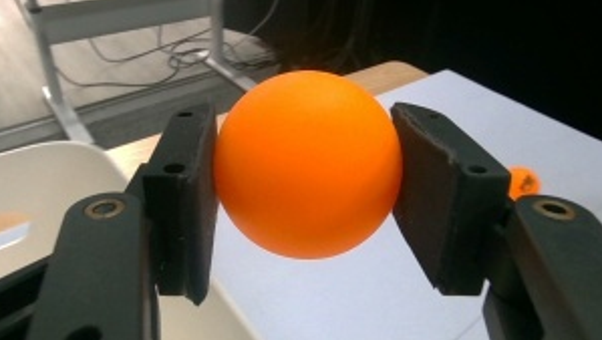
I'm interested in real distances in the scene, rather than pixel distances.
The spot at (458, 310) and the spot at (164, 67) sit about 2071 millimeters from each other.
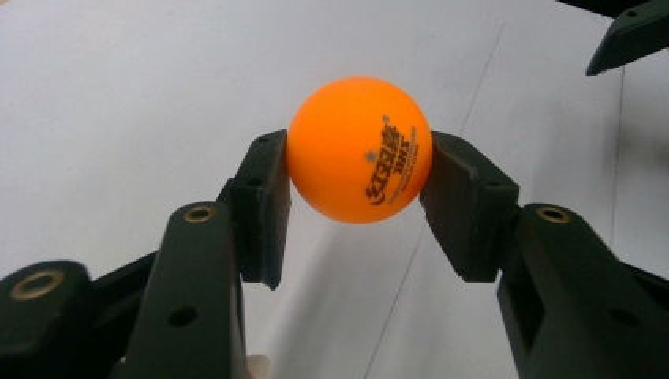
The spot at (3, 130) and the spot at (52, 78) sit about 40 millimeters from each other.
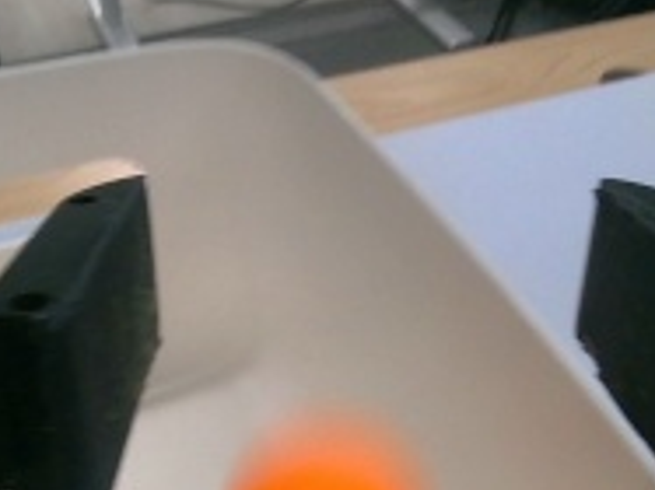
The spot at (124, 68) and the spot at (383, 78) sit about 337 millimeters from each other.
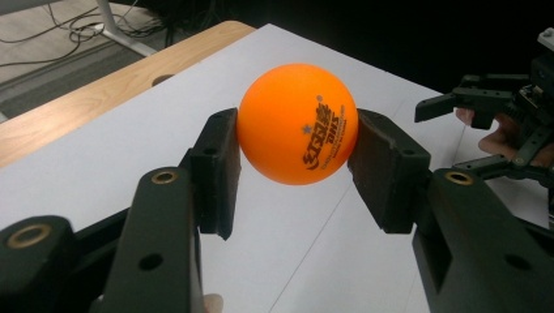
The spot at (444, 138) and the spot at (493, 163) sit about 159 millimeters from each other.
